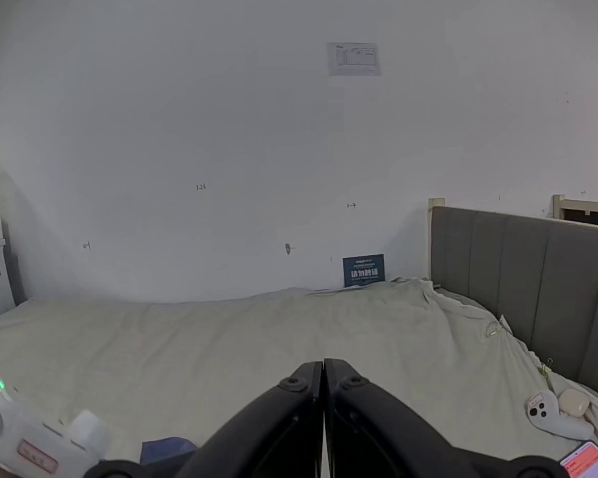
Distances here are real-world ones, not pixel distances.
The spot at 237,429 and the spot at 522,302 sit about 71.7 centimeters from each other.
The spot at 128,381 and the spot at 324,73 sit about 126.6 centimeters from each other.
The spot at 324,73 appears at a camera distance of 110.6 centimeters.
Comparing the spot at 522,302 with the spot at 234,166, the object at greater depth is the spot at 234,166.
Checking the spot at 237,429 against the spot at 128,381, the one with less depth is the spot at 237,429.
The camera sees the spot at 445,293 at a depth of 89.5 centimeters.
